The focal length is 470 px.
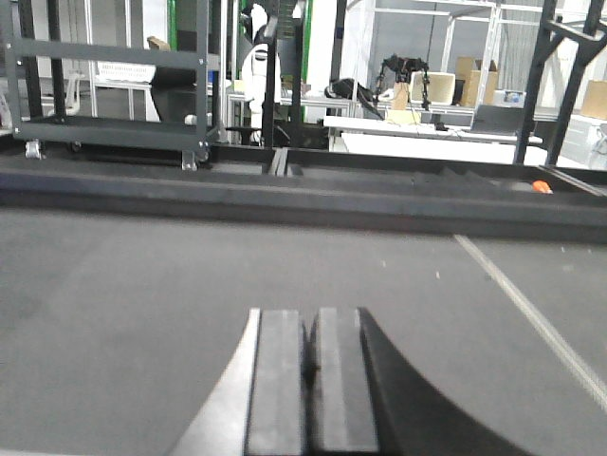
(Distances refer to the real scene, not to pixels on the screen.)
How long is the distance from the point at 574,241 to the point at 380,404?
3.572 feet

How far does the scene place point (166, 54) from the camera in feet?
4.818

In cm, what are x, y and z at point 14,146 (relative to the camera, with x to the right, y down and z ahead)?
(-112.0, -25.8, 184.0)

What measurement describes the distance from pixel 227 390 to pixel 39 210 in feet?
3.441

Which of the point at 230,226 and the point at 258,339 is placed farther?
the point at 230,226

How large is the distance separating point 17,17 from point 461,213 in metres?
1.485

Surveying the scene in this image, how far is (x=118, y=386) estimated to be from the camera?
1.695 feet

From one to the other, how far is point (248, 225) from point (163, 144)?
0.792m

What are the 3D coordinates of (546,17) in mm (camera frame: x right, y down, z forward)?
(907, -724, 1741)

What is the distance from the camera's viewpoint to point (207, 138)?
167.4 centimetres

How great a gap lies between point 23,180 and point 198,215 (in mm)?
365

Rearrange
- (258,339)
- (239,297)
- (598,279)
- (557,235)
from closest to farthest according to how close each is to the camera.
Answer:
(258,339) → (239,297) → (598,279) → (557,235)

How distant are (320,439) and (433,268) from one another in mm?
805

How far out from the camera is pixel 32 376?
0.523m

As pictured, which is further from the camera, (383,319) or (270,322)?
(383,319)

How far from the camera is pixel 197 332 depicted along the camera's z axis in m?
0.622

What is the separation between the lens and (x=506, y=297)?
757 mm

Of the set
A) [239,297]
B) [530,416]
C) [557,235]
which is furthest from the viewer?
[557,235]

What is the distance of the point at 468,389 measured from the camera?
54.3 centimetres

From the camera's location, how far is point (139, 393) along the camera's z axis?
50.8 centimetres

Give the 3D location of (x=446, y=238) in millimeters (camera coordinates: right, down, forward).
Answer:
(302, 55, 981)

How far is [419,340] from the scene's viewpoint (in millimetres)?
630

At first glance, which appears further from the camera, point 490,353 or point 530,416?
point 490,353
